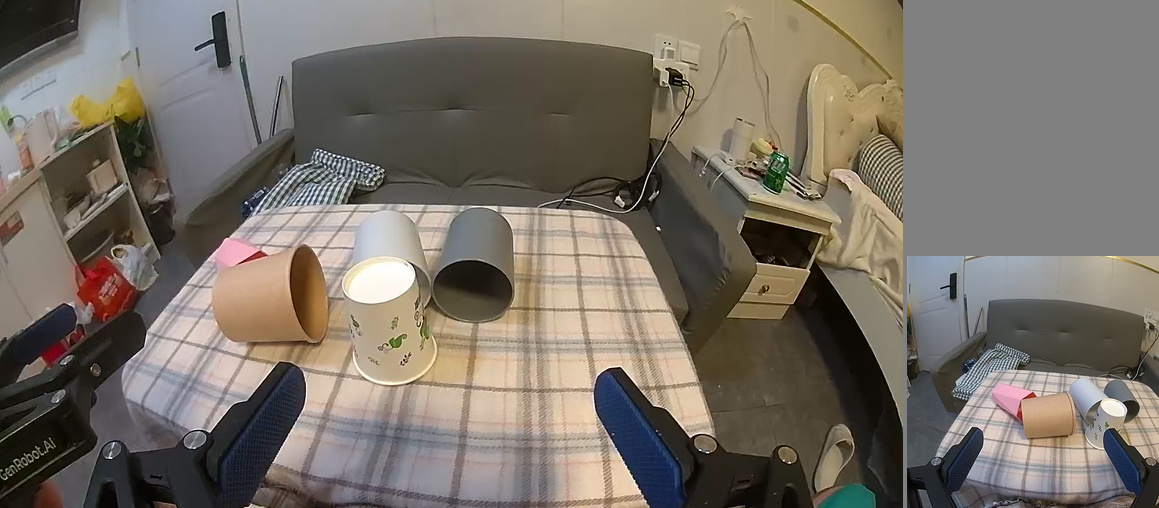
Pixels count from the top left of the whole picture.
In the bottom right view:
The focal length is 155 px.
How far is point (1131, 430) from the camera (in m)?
0.30
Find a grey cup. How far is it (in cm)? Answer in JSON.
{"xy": [1122, 396], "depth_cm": 30.5}
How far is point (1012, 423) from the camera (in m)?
0.31
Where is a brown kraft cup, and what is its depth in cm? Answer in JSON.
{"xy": [1048, 418], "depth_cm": 24.4}
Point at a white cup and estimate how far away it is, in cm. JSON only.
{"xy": [1087, 399], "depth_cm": 30.3}
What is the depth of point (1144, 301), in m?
0.84
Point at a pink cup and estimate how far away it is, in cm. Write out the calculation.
Position in the image: (1012, 397)
Edge pixels: (1004, 409), (1017, 387)
Apparent size = √((1017 − 1004)² + (409 − 387)²) = 26 px
True size ≈ 5.5 cm
Distance = focal length × true size ÷ apparent size = 155 × 5.5 ÷ 26 = 32.8 cm
